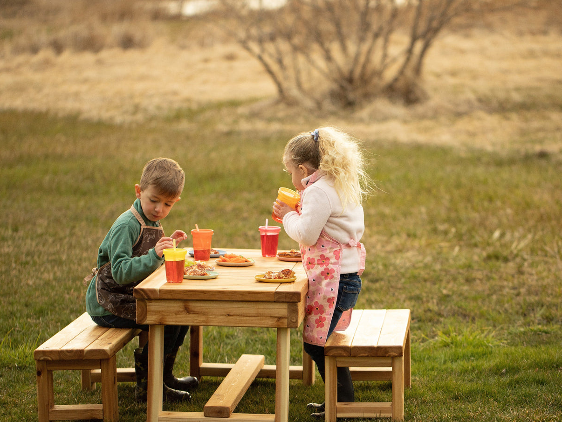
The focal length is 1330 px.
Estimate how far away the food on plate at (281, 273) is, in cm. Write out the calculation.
Opposite edges: (264, 275), (295, 273)
Actual size ≈ 17.3 cm
Size in the image = √((295 − 264)² + (275 − 273)²) = 31 px
Distance from the camera = focal length × actual size ÷ size in the image = 1330 × 17.3 ÷ 31 = 742.2 cm
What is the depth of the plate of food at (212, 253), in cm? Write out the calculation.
Opposite edges: (188, 254), (226, 252)
Actual size ≈ 24.6 cm
Size in the image = √((226 − 188)² + (254 − 252)²) = 38 px
Distance from the camera = focal length × actual size ÷ size in the image = 1330 × 24.6 ÷ 38 = 861.0 cm
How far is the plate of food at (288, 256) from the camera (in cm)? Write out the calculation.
Opposite edges: (276, 255), (300, 255)
Actual size ≈ 15.5 cm
Size in the image = 300 − 276 = 24 px
Distance from the camera = focal length × actual size ÷ size in the image = 1330 × 15.5 ÷ 24 = 859.0 cm
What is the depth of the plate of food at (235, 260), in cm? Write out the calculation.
Opposite edges: (215, 260), (254, 262)
Actual size ≈ 23.9 cm
Size in the image = √((254 − 215)² + (262 − 260)²) = 39 px
Distance from the camera = focal length × actual size ÷ size in the image = 1330 × 23.9 ÷ 39 = 815.1 cm
